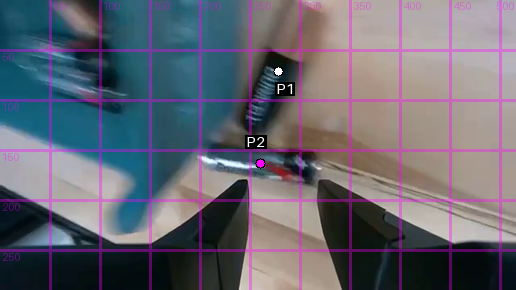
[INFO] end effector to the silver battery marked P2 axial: 1 centimetre
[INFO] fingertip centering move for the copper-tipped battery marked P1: left by 0 centimetres, up by 5 centimetres
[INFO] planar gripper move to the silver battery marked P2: left by 1 centimetre, up by 1 centimetre
